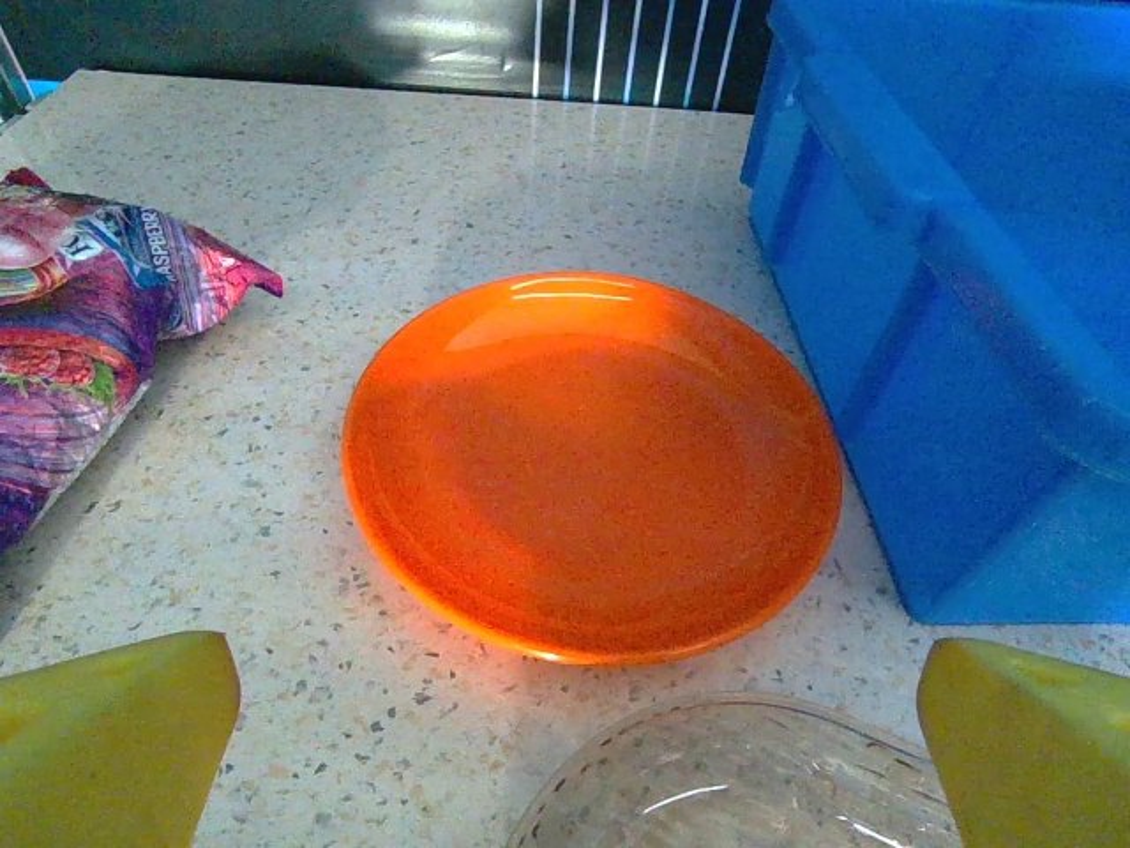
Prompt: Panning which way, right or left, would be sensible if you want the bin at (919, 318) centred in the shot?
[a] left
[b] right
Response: b

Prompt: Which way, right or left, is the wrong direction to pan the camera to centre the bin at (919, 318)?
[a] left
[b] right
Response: a

